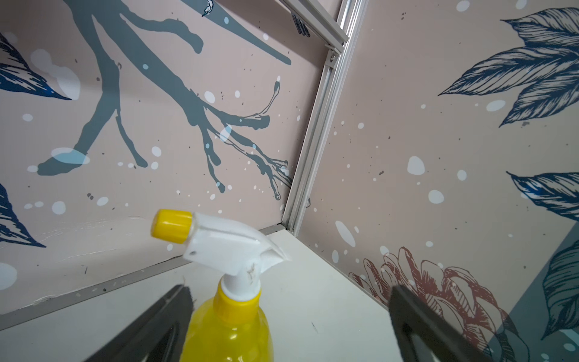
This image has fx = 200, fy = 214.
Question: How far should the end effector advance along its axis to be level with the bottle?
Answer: 1.3 cm

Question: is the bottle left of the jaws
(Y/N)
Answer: Y

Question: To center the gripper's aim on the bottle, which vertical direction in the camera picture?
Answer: down

